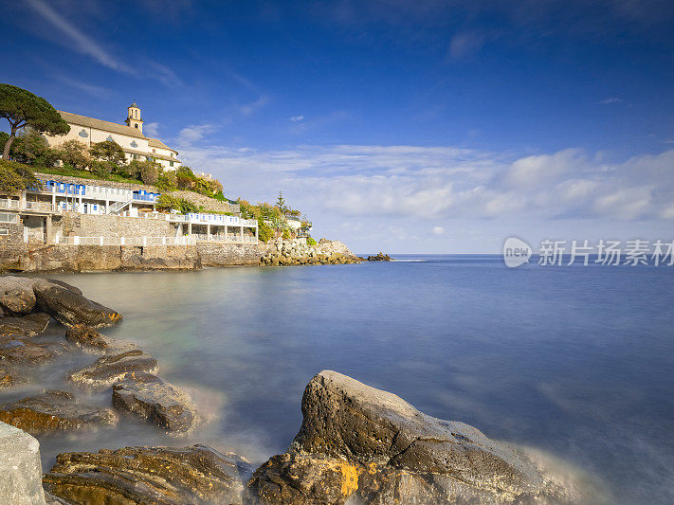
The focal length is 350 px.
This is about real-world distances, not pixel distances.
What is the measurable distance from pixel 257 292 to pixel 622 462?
2233cm

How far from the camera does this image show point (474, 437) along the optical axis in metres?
5.27

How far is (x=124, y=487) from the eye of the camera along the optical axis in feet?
11.1

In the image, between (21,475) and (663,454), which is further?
(663,454)

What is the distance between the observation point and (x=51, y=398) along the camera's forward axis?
6.02m

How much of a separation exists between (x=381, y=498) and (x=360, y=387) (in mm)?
1236

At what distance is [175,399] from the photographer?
6310 mm

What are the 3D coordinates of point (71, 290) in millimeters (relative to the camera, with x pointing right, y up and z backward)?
(-9838, -1408, -12809)

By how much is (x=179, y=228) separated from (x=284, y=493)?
43.5 m

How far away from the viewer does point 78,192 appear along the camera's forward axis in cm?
3925

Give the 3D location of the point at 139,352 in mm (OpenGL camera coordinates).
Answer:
(-5072, -2584, -8899)

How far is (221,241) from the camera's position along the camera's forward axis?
45045mm

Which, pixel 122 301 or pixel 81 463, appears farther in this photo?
pixel 122 301

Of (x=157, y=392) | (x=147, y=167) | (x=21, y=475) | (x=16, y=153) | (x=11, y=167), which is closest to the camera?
(x=21, y=475)

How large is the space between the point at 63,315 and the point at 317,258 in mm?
50399

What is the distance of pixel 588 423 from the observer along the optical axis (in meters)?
6.63

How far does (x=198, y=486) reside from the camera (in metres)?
3.89

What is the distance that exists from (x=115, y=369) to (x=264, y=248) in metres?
43.1

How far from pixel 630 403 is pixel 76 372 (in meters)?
12.0

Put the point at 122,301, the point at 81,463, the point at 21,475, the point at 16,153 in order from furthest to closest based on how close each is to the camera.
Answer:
the point at 16,153, the point at 122,301, the point at 81,463, the point at 21,475

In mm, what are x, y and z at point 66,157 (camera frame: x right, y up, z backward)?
(-37212, 13033, -47601)

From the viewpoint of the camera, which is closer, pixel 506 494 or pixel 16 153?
pixel 506 494

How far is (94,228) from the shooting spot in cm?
3541
